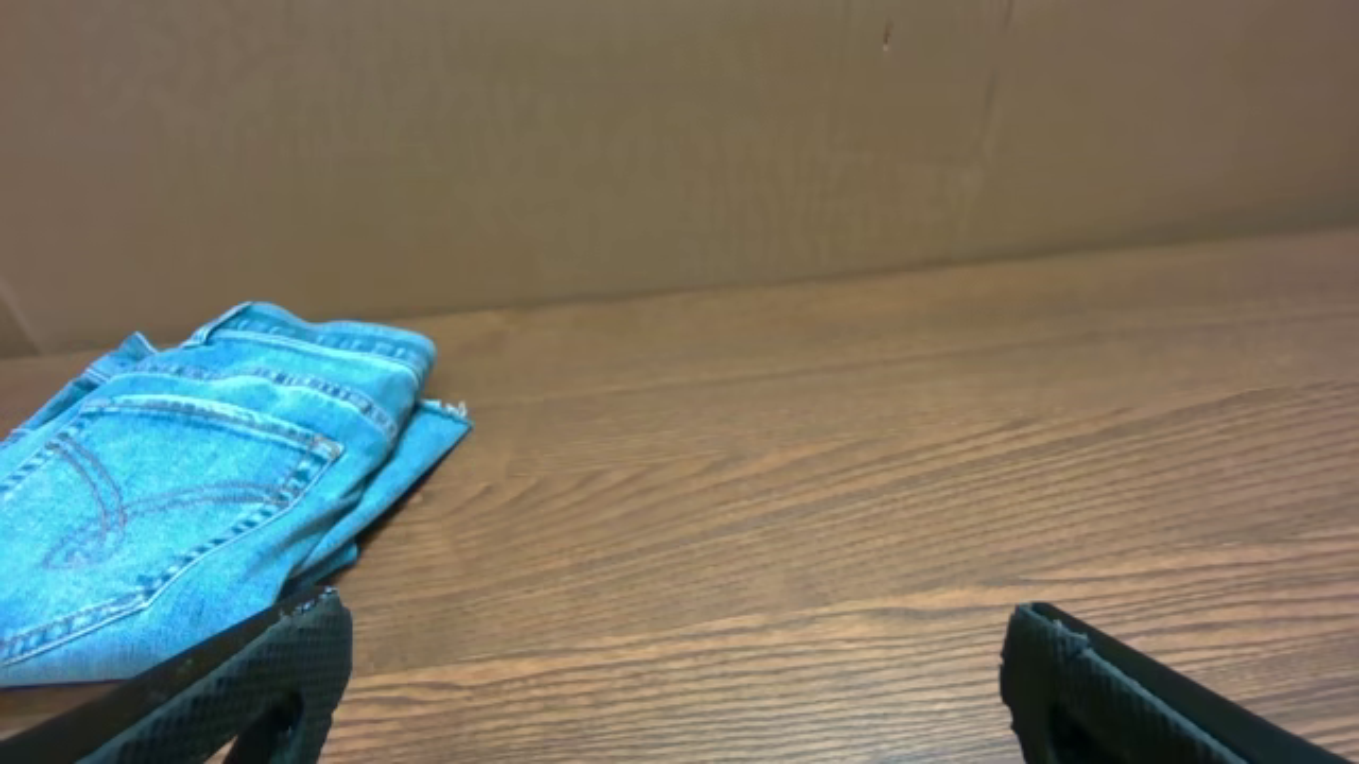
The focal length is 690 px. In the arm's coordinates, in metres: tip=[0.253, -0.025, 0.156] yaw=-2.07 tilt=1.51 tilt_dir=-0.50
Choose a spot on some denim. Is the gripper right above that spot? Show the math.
Denim: pixel (204, 467)
Going straight down, the gripper lands: below the picture
Gap right in the picture ≈ -0.235 m
Gap up in the picture ≈ 0.202 m
Picture right, in the arm's axes = (cos(yaw), sin(yaw)) = (cos(-2.07), sin(-2.07)) = (-0.479, -0.878)
Picture up, in the arm's axes = (-sin(yaw), cos(yaw)) = (0.878, -0.479)
Move = gap right × picture right + gap up × picture up = -0.235 × (-0.479, -0.878) + 0.202 × (0.878, -0.479) = (0.290, 0.110) m
Target = tip + move = (0.253, -0.025) + (0.290, 0.110) = (0.543, 0.085) m
Distance to move = √(0.290² + 0.110²) = 0.310 m
Lined up (within 0.02 m)? 0.310 ≥ 0.02, so no
